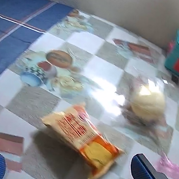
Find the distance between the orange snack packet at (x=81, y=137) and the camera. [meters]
0.195 m
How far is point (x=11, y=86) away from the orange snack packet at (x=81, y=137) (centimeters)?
14.8 cm
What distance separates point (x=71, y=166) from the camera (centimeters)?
20.4 cm
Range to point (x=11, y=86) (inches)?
10.0 in
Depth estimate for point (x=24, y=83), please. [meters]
0.261 m
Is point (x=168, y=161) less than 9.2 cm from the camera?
no
